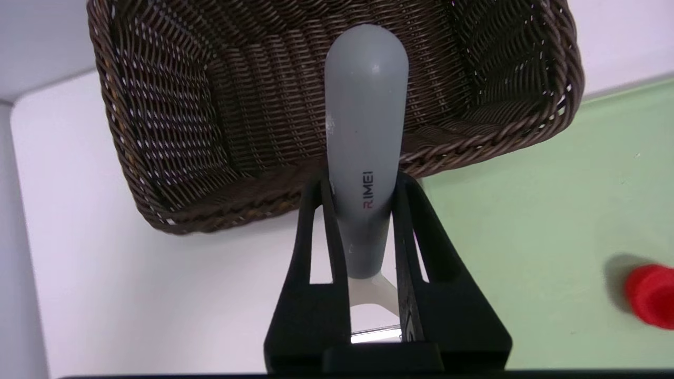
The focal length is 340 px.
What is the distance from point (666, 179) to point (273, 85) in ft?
1.112

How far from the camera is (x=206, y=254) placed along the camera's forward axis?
33.6cm

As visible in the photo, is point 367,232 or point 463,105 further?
point 463,105

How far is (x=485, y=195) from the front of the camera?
0.947 ft

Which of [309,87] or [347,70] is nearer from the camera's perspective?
[347,70]

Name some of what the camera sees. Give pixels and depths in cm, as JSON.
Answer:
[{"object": "peeler", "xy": [367, 131], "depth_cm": 8.1}]

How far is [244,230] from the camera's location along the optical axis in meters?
0.330

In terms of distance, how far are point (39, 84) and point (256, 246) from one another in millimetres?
307

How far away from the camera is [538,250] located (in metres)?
0.278

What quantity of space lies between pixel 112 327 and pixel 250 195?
0.251m

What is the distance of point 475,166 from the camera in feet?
0.956

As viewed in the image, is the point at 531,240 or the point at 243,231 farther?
the point at 243,231

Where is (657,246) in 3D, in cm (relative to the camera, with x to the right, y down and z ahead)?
(25.0, 4.2, 26.2)

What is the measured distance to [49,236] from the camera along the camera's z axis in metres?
0.371

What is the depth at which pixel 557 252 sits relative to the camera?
27.5 cm

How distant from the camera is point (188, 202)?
0.851 feet

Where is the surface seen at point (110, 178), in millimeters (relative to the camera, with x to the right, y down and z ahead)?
(-243, -15, 361)

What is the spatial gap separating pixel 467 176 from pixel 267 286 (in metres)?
0.208
